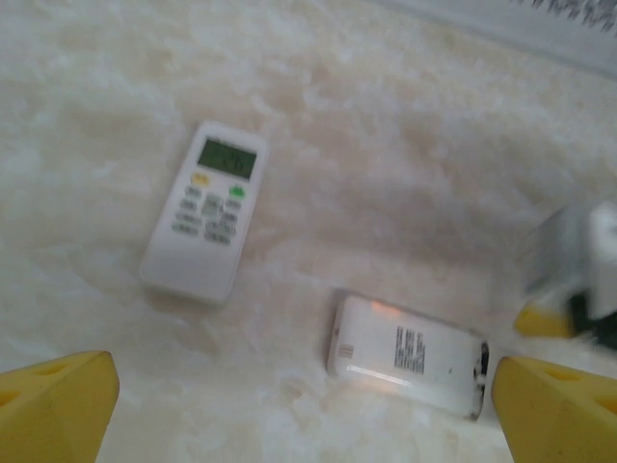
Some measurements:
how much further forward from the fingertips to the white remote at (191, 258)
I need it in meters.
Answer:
0.130 m
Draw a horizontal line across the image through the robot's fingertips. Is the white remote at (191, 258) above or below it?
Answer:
above
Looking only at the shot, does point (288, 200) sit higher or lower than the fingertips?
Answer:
higher
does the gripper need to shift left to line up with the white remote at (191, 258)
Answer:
yes
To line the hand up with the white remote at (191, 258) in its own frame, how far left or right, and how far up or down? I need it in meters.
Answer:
0.069 m left and 0.041 m down
